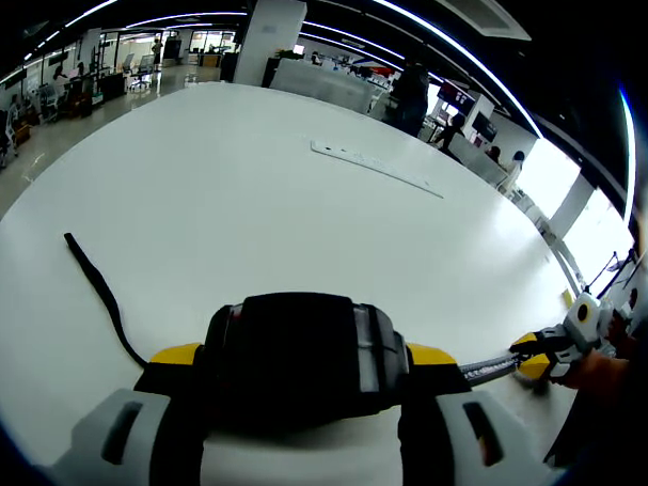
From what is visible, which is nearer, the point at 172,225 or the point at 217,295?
the point at 217,295

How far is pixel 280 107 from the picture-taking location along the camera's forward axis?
530 mm

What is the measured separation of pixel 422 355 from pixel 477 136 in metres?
4.291

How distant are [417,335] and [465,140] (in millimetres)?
1772

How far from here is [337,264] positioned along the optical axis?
0.197 meters

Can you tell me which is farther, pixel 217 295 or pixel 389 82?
pixel 389 82

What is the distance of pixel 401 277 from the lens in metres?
0.213

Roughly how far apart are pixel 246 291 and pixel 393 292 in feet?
0.420

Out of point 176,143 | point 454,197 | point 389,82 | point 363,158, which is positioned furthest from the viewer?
point 389,82

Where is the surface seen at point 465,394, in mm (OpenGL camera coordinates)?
(54, -56, -57)

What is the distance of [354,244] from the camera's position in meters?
0.223

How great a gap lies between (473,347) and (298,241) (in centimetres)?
21.3

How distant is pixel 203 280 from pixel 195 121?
34.9cm

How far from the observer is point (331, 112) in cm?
65.8

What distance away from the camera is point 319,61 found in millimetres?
3830

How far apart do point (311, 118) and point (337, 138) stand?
0.137 metres

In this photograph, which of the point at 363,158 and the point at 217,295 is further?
the point at 363,158

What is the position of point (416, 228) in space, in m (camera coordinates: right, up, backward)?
(0.129, 0.021, -0.293)

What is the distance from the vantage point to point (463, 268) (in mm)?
270

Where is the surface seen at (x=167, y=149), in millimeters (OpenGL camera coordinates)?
(-216, 133, -236)

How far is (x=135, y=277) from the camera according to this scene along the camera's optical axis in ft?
0.390

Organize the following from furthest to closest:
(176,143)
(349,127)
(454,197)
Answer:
(349,127), (454,197), (176,143)

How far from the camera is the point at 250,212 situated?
20.5cm
